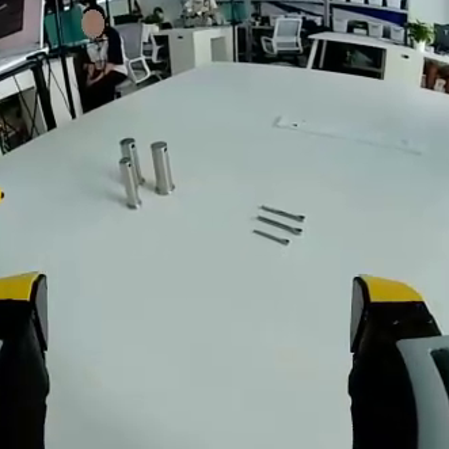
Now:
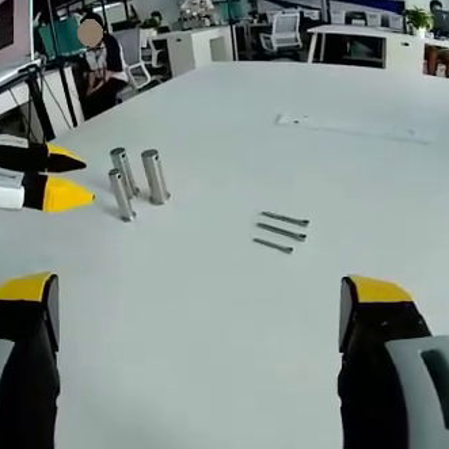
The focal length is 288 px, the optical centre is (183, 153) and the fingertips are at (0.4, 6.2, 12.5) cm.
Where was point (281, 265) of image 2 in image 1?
[279, 258]
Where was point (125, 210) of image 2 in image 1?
[132, 198]
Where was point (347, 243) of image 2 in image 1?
[342, 241]
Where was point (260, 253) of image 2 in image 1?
[259, 245]
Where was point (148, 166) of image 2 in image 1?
[157, 157]
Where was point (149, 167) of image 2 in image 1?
[158, 158]
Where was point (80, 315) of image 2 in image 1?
[80, 301]
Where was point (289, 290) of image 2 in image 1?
[286, 280]
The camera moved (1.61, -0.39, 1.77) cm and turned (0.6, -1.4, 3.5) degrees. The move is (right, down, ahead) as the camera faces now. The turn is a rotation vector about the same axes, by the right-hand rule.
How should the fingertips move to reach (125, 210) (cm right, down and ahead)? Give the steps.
Same point in image 1: (132, 198)
Lens distortion: small
With the camera's turn undone = (132, 198) rotated by (-0.6, 1.4, -3.5) degrees = (142, 204)
Disparity in x = 142 - 125 = 17 px
Pixels from centre = 142 - 183 = -41 px
Depth = (focal length · move right - pixels from centre · move ahead) / disparity = (288 · 1.61 - (-41) · 1.77) / 17 = (463.68 - (-72.57)) / 17 = 536.25 / 17 = 31.5 cm
Right of the camera ≈ -6.6 cm
Down from the camera ≈ 6.5 cm
From the fingertips = (right, down, depth) - fingertips = (-6.6, 6.5, 31.5) - (0.4, 6.2, 12.5) = (-7.0, 0.3, 19.0) cm
Would closing now pinch that exact spot? no
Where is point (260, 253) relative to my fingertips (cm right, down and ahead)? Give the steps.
Same point in image 1: (259, 245)
Lens distortion: small
With the camera's turn undone = (259, 245) rotated by (-0.6, 1.4, -3.5) degrees = (272, 244)
Disparity in x = 272 - 260 = 12 px
Pixels from centre = 272 - 183 = 89 px
Depth = (focal length · move right - pixels from centre · move ahead) / disparity = (288 · 1.61 - 89 · 1.77) / 12 = (463.68 - 157.53) / 12 = 306.15 / 12 = 25.5 cm
Right of the camera ≈ 7.3 cm
Down from the camera ≈ 9.5 cm
From the fingertips = (right, down, depth) - fingertips = (7.3, 9.5, 25.5) - (0.4, 6.2, 12.5) = (6.9, 3.3, 13.0) cm
Would closing now pinch that exact spot? no
